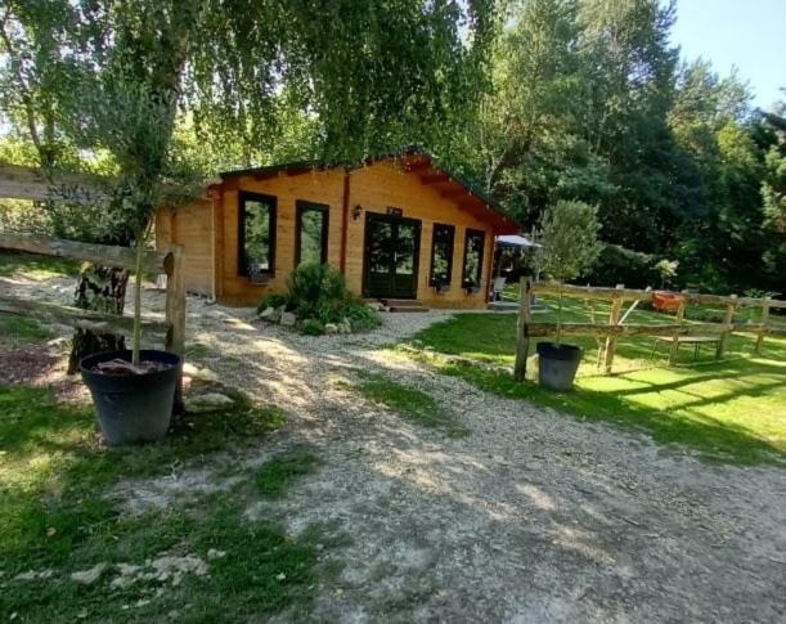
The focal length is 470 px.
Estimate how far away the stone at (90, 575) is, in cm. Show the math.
Edge pixels: (70, 579), (107, 566)
Physical span ≈ 15.8 cm
Apparent span = √((107 − 70)² + (579 − 566)²) = 39 px
Distance = focal length × physical span ÷ apparent span = 470 × 15.8 ÷ 39 = 190.4 cm
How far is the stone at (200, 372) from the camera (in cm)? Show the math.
Edge pixels: (182, 367), (219, 378)
Physical span ≈ 37.0 cm
Apparent span = √((219 − 182)² + (378 − 367)²) = 39 px
Distance = focal length × physical span ÷ apparent span = 470 × 37.0 ÷ 39 = 445.9 cm
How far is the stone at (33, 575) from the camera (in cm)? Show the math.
Edge pixels: (14, 578), (53, 573)
Physical span ≈ 15.9 cm
Apparent span = √((53 − 14)² + (578 − 573)²) = 39 px
Distance = focal length × physical span ÷ apparent span = 470 × 15.9 ÷ 39 = 191.6 cm
